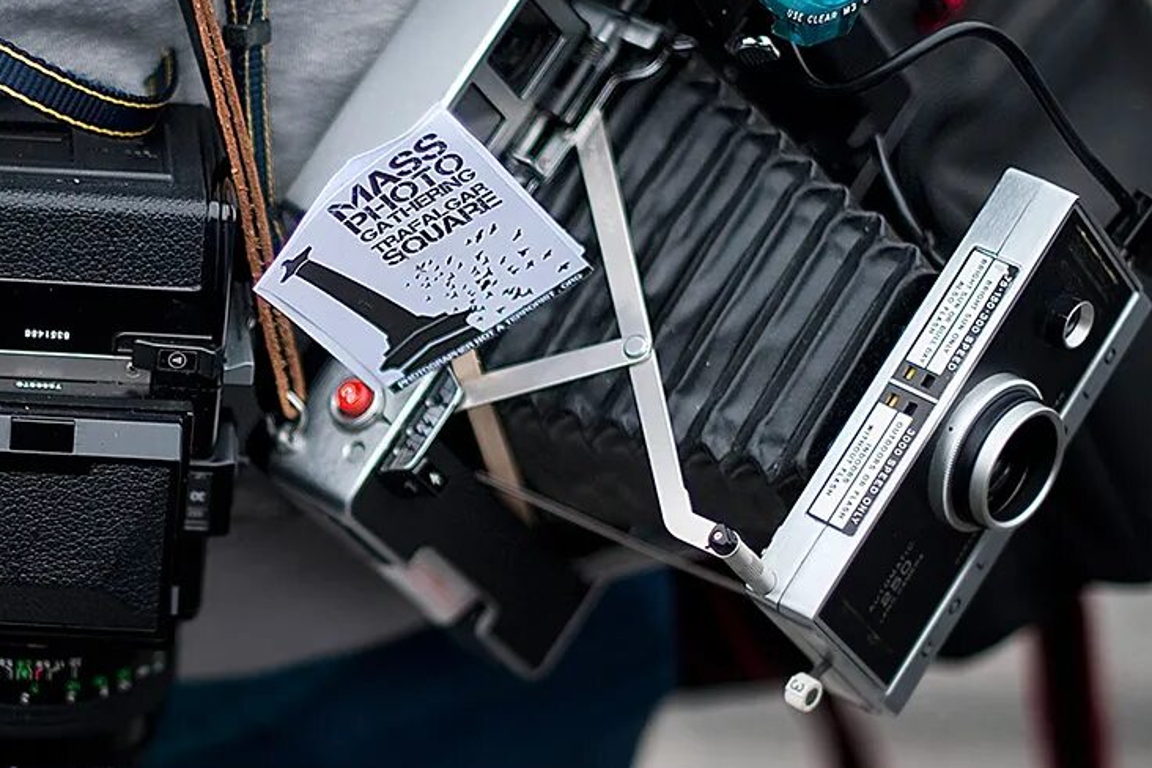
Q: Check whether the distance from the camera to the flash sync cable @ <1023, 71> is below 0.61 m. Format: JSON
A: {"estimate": false}
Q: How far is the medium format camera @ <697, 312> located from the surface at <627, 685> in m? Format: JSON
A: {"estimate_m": 0.224}
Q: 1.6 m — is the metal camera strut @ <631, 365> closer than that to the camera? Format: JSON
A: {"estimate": true}
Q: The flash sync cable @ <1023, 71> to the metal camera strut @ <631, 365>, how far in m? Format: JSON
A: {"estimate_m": 0.134}
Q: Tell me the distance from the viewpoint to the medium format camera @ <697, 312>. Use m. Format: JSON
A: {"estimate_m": 0.895}
